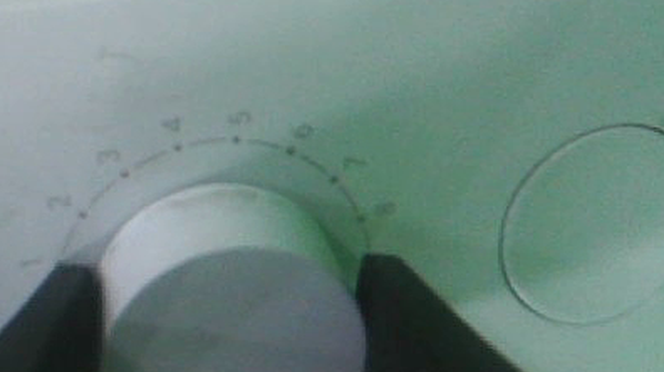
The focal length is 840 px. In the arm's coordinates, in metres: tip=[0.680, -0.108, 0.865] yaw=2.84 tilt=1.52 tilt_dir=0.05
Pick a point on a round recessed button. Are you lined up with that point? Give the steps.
Round recessed button: pixel (604, 225)
Where the gripper would land if it went straight down: (212, 326)
Error right in the image: about -0.014 m, after correcting for the viewing angle (in raw pixels, the point is right of the landing spot)
Error up in the image: about 0.003 m
Image right, in the arm's axes = (cos(yaw), sin(yaw)) = (cos(2.84), sin(2.84)) = (-0.955, 0.297)
Image up, in the arm's axes = (-sin(yaw), cos(yaw)) = (-0.297, -0.955)
Move = error right * image right + error up * image up = -0.014 * (-0.955, 0.297) + 0.003 * (-0.297, -0.955) = (0.012, -0.007) m
Goal = tip + move = (0.680, -0.108) + (0.012, -0.007) = (0.692, -0.115) m
Distance to move = sqrt(0.012^2 + (-0.007)^2) = 0.014 m
Lined up (within 0.02 m)? 0.014 < 0.02, so yes
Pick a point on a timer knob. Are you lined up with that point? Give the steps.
Timer knob: pixel (220, 361)
Where the gripper would land if it went straight down: (212, 326)
Error right in the image: about 0.010 m
Error up in the image: about 0.007 m, after correcting for the viewing angle (in raw pixels, the point is below the landing spot)
Image right, in the arm's axes = (cos(yaw), sin(yaw)) = (cos(2.84), sin(2.84)) = (-0.955, 0.297)
Image up, in the arm's axes = (-sin(yaw), cos(yaw)) = (-0.297, -0.955)
Move = error right * image right + error up * image up = 0.010 * (-0.955, 0.297) + 0.007 * (-0.297, -0.955) = (-0.012, -0.004) m
Goal = tip + move = (0.680, -0.108) + (-0.012, -0.004) = (0.668, -0.112) m
Distance to move = sqrt((-0.012)^2 + (-0.004)^2) = 0.013 m
Lined up (within 0.02 m)? 0.013 < 0.02, so yes
